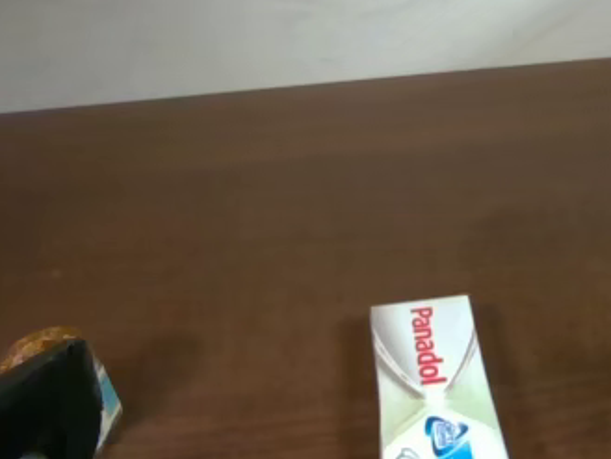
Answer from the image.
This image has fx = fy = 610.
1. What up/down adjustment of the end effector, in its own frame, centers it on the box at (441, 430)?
13.1 cm down.
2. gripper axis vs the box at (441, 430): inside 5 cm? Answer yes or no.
No.
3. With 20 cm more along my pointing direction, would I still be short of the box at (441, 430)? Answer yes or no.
No.
